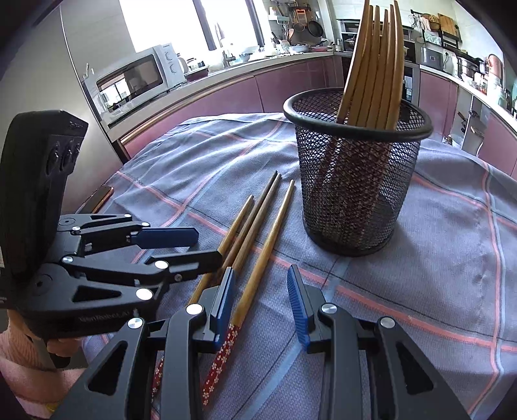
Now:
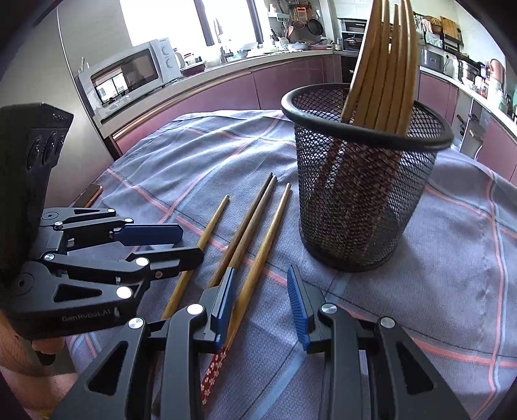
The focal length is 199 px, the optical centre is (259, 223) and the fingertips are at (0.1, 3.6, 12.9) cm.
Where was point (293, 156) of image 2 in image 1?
[296, 156]
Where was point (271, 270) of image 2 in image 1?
[278, 257]
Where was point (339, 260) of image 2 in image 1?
[339, 245]
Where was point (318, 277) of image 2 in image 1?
[320, 260]
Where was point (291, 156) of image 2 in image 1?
[294, 155]
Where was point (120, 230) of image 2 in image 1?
[137, 233]
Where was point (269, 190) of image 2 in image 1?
[274, 186]
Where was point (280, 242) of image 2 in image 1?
[286, 231]
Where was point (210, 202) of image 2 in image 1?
[220, 198]
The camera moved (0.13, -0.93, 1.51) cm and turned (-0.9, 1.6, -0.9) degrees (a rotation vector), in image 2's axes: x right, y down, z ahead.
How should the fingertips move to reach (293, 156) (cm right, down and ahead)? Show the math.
Match in image 1: (296, 156)
Lens distortion: small
Corrected for the turn = (296, 156) rotated by (0.9, -1.6, 0.9) degrees = (292, 153)
Shift in y = 153 − 156 = -3 px, too small to triangulate
Depth by eye ≈ 20.9 cm
Right of the camera ≈ 3.8 cm
Down from the camera ≈ -7.4 cm
From the fingertips = (right, down, depth) − fingertips = (3.8, -7.4, 20.9) − (0.1, 3.6, 12.9) = (3.7, -11.0, 8.0) cm
Between the fingers? no
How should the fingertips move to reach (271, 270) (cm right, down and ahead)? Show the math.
Match in image 1: (278, 257)
Lens distortion: too large to triangulate
Depth by eye ≈ 13.3 cm
Right of the camera = (x − centre x) × depth ÷ focal length = (271 − 259) × 13.3 ÷ 199 = 0.8 cm
Down from the camera = (y − centre y) × depth ÷ focal length = (270 − 223) × 13.3 ÷ 199 = 3.1 cm
From the fingertips = (right, down, depth) − fingertips = (0.8, 3.1, 13.3) − (0.1, 3.6, 12.9) = (0.7, -0.5, 0.4) cm
Between the fingers? yes
